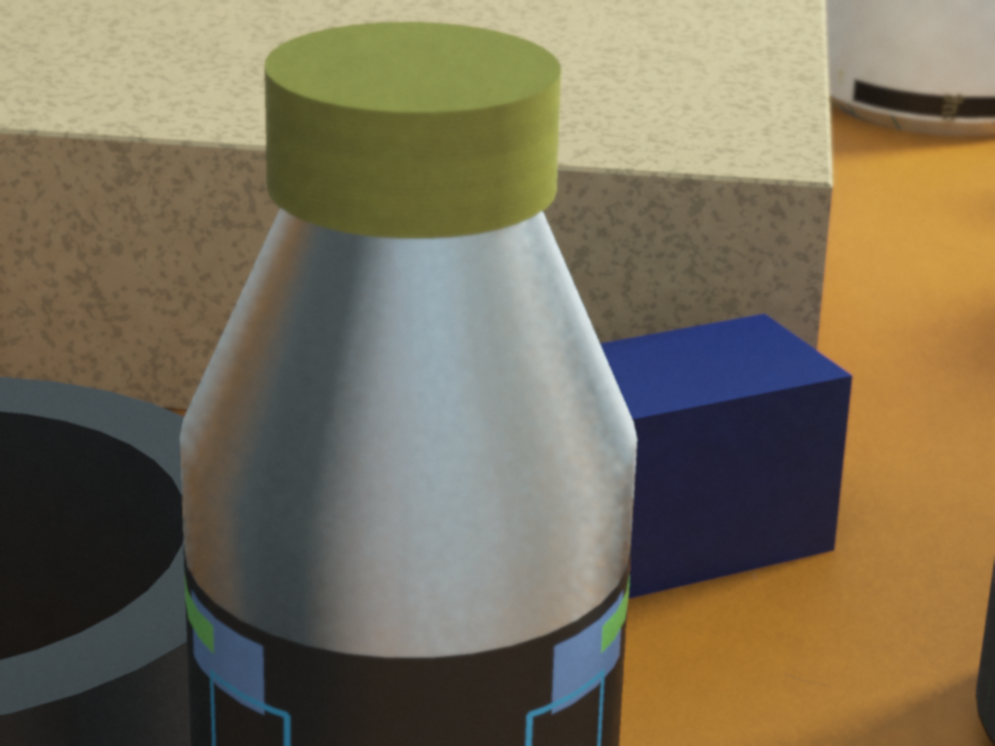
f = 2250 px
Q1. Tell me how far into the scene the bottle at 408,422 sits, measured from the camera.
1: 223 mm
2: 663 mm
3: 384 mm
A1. 1

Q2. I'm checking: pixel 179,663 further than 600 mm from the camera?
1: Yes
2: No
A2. 2

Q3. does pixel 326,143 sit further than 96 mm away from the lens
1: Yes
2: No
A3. 1

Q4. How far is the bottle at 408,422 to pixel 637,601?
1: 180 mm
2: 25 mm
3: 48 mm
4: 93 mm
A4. 1

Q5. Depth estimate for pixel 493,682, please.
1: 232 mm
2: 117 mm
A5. 1

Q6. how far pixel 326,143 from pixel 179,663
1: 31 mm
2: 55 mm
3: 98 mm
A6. 3

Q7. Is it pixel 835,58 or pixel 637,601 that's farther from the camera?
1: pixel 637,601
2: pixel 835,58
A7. 2

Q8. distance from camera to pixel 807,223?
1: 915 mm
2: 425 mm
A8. 2

